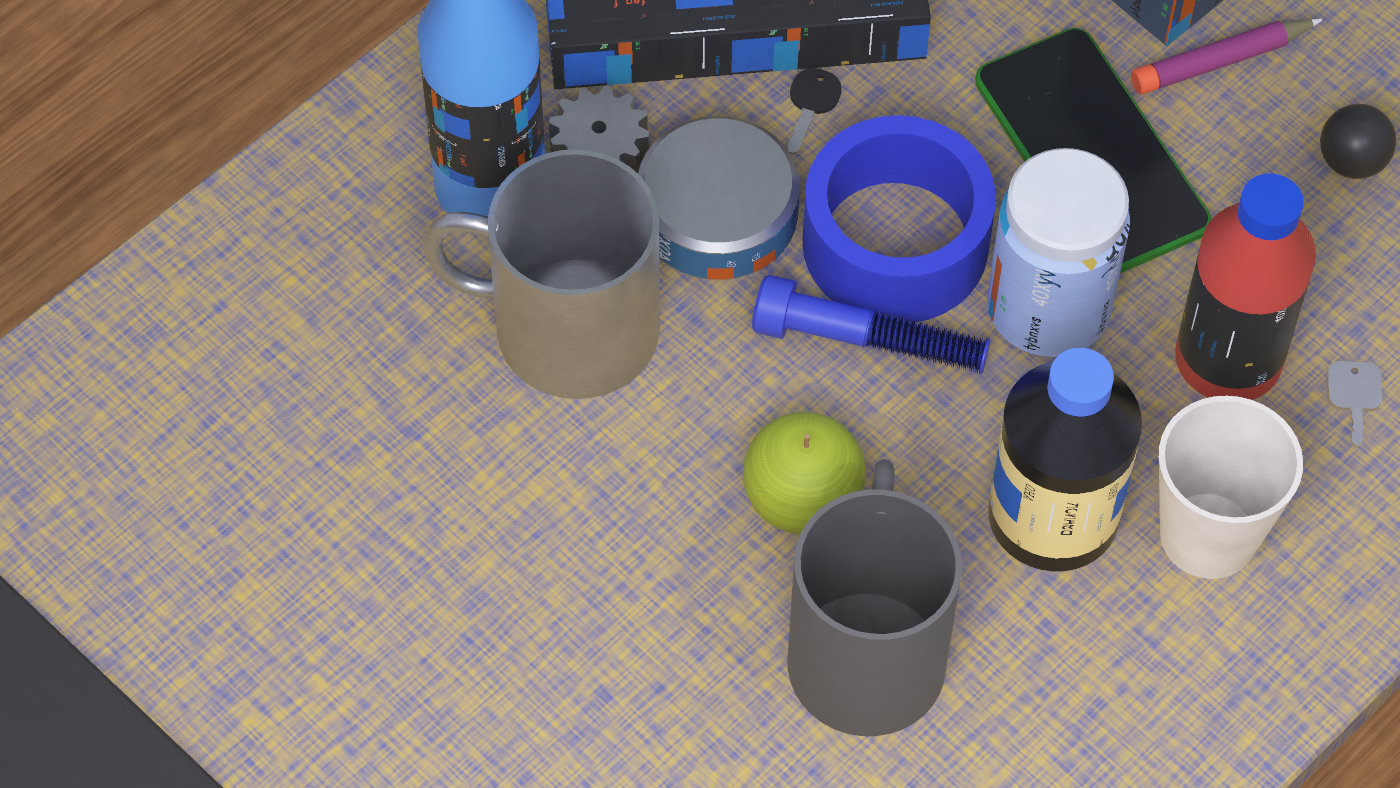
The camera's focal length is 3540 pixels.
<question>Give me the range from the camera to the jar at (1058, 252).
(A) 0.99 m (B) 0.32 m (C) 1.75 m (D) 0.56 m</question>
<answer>(C)</answer>
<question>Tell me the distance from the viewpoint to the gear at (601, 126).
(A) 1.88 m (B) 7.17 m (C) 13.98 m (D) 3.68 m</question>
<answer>(A)</answer>
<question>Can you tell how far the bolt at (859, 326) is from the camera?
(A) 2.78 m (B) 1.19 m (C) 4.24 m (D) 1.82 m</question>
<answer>(D)</answer>
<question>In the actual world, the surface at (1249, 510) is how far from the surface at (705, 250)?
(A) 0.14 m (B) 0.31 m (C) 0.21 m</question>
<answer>(B)</answer>
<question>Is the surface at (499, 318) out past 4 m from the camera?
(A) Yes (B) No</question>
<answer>(B)</answer>
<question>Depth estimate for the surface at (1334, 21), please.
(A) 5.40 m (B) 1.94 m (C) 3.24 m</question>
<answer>(B)</answer>
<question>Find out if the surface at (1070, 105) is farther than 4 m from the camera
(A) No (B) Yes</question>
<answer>(A)</answer>
